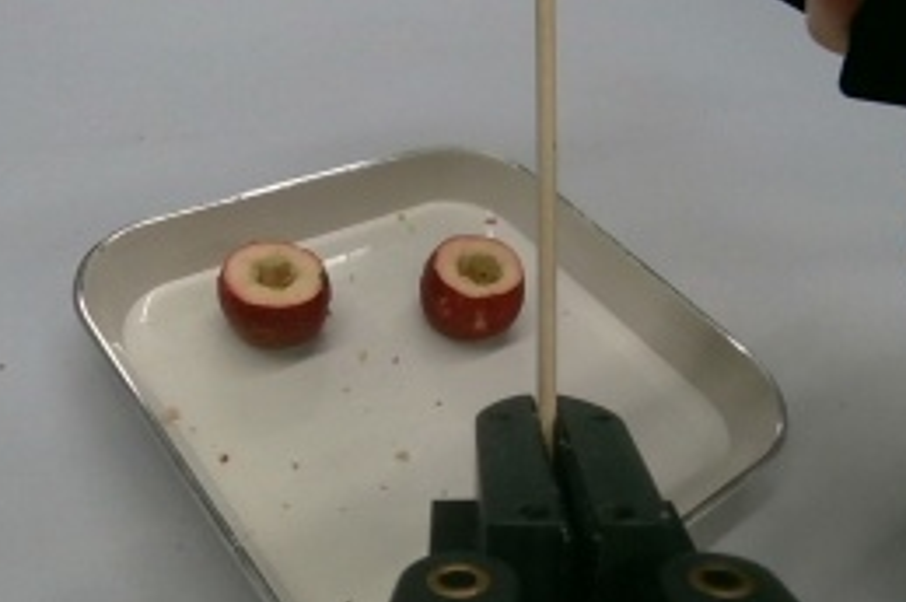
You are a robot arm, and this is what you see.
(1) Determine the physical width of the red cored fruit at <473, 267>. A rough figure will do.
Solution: 1 inch
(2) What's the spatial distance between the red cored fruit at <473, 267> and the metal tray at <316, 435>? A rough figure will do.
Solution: 3 inches
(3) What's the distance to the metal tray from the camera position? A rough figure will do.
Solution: 8 inches
